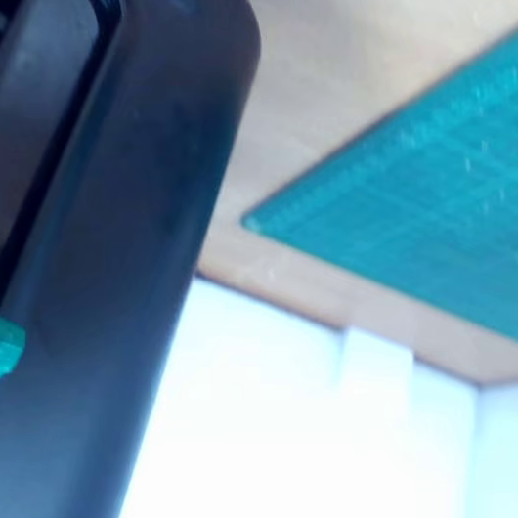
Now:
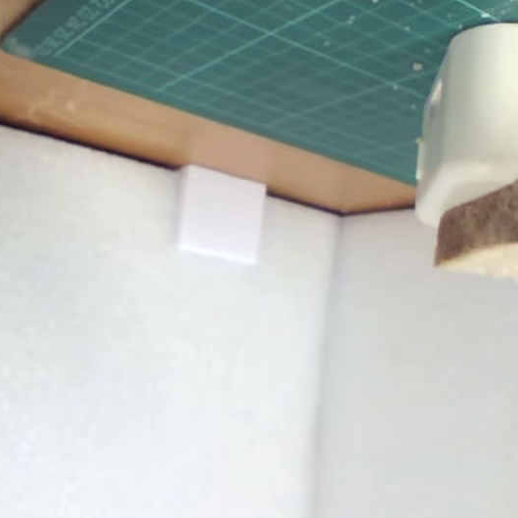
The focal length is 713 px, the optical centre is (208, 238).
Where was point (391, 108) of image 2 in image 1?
[516, 275]
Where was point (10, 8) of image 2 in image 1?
[256, 197]
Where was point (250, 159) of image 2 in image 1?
[401, 324]
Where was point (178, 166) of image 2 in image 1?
[341, 328]
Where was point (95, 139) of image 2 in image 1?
[281, 301]
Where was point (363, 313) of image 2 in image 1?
[502, 472]
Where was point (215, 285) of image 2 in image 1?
[370, 432]
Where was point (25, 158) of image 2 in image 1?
[230, 311]
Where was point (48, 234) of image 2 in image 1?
[242, 369]
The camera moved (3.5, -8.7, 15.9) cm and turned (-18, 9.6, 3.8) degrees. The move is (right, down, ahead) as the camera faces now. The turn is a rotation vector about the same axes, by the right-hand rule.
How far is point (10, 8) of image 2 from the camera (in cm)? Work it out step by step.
Match in image 1: (256, 197)
Lens distortion: small
With the camera's turn undone = (256, 197) rotated by (18, -9.6, -3.8) degrees = (123, -40)
Parallax in x = 123 - 10 = 113 px
Pixels from centre = 123 - 208 = -85 px
Depth = (focal length * move right - pixels from centre * move ahead) / parallax = (713 * 3.5 - (-85) * 15.9) / 113 = (2495.5 - (-1351.5)) / 113 = 3847 / 113 = 34.0 cm
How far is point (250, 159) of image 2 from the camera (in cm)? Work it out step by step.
Match in image 1: (401, 324)
Lens distortion: small
With the camera's turn undone = (401, 324) rotated by (18, -9.6, -3.8) degrees = (276, 89)
Parallax in y = 89 - 159 = -70 px
Pixels from centre = 89 - 238 = -149 px
Depth = (focal length * move down - pixels from centre * move ahead) / parallax = (713 * (-8.7) - (-149) * 15.9) / (-70) = (-6203.1 - (-2369.1)) / (-70) = -3834 / (-70) = 54.8 cm
